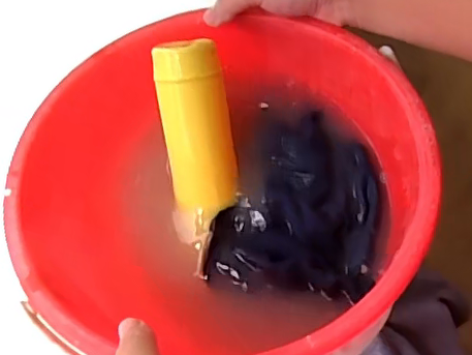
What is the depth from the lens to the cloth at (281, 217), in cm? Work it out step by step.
Opposite edges: (292, 108), (292, 293)
Real size across the view ≈ 15.2 cm
Size in the image = 293 - 108 = 185 px
Focal length ≈ 580 px
Distance = focal length · real size / size in the image = 580 · 15.2 / 185 = 47.7 cm
